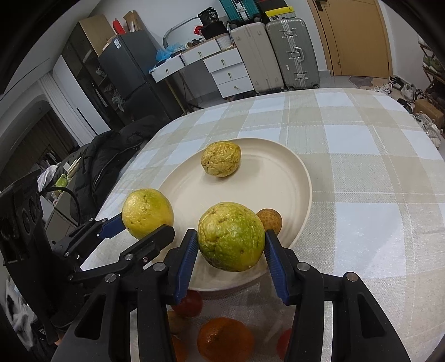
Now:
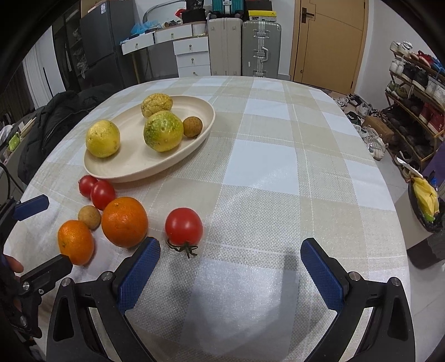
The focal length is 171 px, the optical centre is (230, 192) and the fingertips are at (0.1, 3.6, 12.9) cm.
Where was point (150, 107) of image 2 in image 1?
[214, 164]
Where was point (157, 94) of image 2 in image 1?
[219, 144]
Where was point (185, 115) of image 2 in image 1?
[261, 167]
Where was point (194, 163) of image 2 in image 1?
[294, 250]
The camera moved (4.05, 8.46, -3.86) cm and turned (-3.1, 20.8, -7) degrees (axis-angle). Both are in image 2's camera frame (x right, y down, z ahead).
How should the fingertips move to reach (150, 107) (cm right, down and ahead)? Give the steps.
Match in image 1: (214, 164)
Lens distortion: too large to triangulate
Estimated depth ≈ 23.4 cm
Right of the camera ≈ -13.3 cm
Down from the camera ≈ -14.1 cm
Offset = (right, down, depth) − fingertips = (-13.3, -14.1, 23.4) − (0.1, 3.6, 12.9) = (-13.4, -17.7, 10.5) cm
Between the fingers? no
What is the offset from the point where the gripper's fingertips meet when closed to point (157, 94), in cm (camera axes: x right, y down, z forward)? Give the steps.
Match in image 1: (219, 144)
Lens distortion: too large to triangulate
Estimated depth ≈ 23.7 cm
Right of the camera ≈ -12.5 cm
Down from the camera ≈ -16.8 cm
Offset = (right, down, depth) − fingertips = (-12.5, -16.8, 23.7) − (0.1, 3.6, 12.9) = (-12.6, -20.4, 10.8) cm
Between the fingers? no
